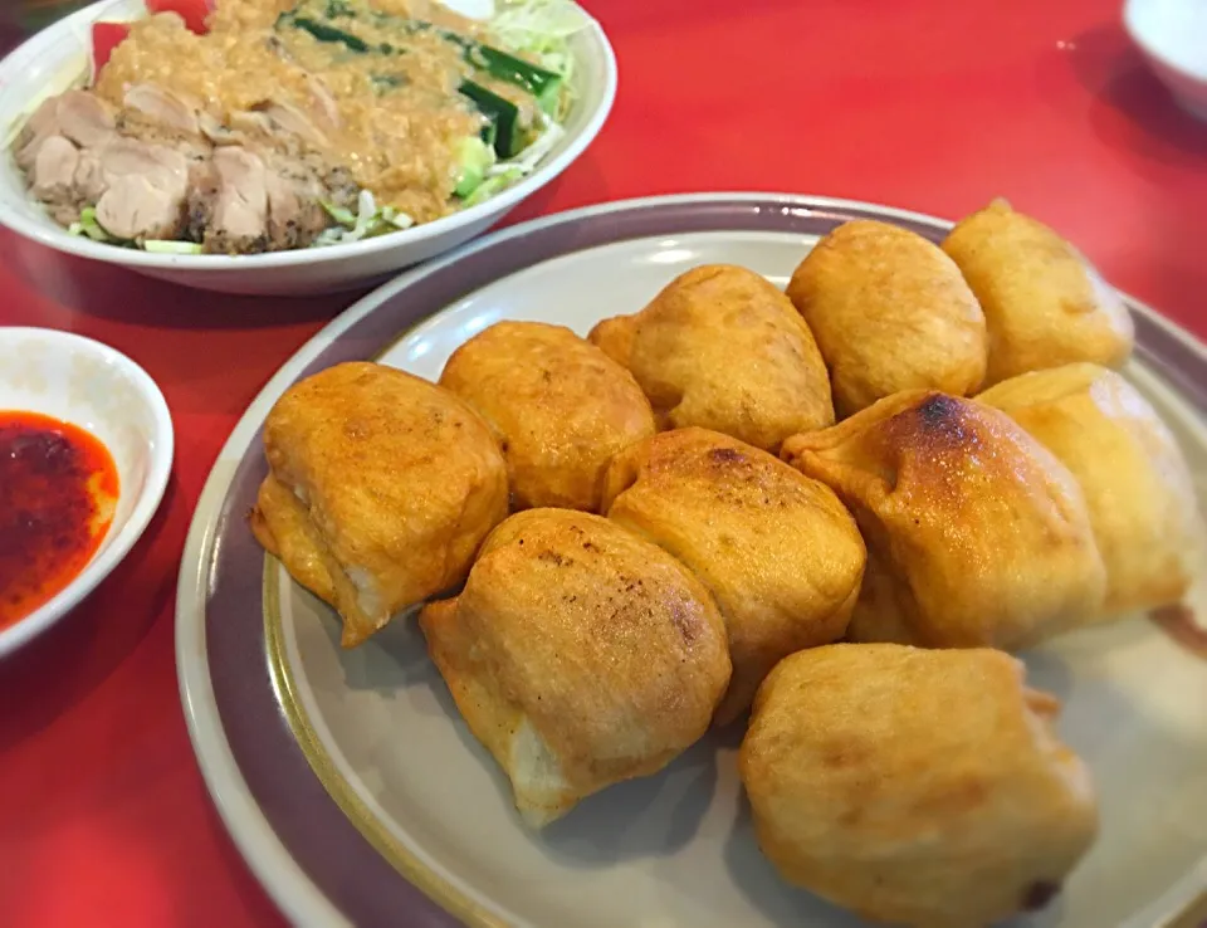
(1) whats closer to the camera the fried dumpling located at (957,523) or the cucumber slice located at (498,117)
Answer in a sentence.
Solution: Out of the fried dumpling located at (957,523) and the cucumber slice located at (498,117), closest to the camera is the fried dumpling.
(2) The spot at (739,599) — depth? Answer in m. Answer in a sentence.
Solution: The depth of the spot at (739,599) is 0.252m.
(3) is the spot at (668,352) further away than 0.7m from cam
Solution: No.
(4) i need the depth for the spot at (1134,723)
Answer in m. Answer in a sentence.
Solution: The depth at the spot at (1134,723) is 0.269m.
(5) What's the range from the camera to the spot at (25,292)? Answer in m. Answer in a sentence.
Solution: The camera is separated from the spot at (25,292) by 0.377m.
(6) How long would a straight line from the cucumber slice located at (498,117) to the fried dumpling located at (957,523) be? Answer in m. Answer in a sentence.
Solution: As the crow flies, the cucumber slice located at (498,117) to the fried dumpling located at (957,523) is 0.218m.
